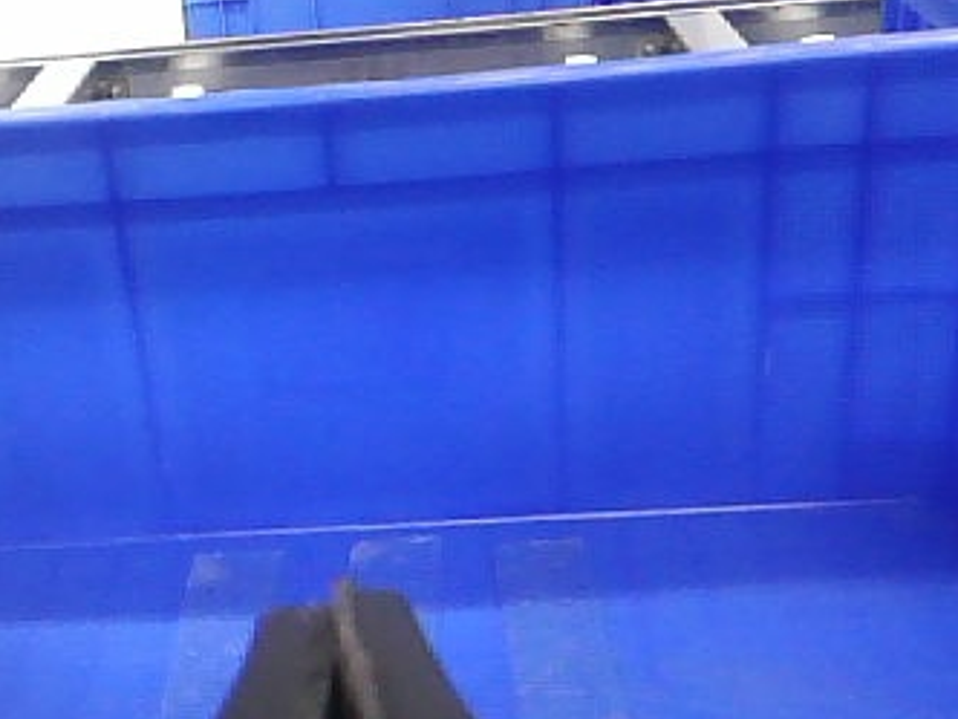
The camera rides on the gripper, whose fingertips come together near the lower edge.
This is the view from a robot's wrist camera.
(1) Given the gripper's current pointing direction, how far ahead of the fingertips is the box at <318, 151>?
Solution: 13.1 in
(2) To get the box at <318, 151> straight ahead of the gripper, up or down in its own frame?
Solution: down
